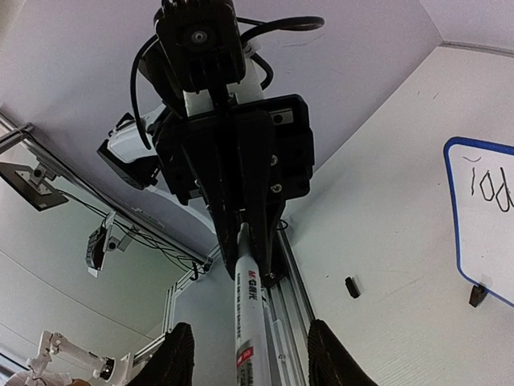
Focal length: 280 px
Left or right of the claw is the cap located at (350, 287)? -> Right
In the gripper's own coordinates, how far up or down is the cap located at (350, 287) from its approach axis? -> Down: 26 centimeters
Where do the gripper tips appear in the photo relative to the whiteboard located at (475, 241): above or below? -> Below
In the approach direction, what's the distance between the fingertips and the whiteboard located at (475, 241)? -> About 12 centimeters
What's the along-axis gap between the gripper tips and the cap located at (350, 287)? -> About 27 centimeters
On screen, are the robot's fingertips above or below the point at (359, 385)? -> Above
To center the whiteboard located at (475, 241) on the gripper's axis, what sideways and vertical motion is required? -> Right: 25 centimeters, down: 6 centimeters
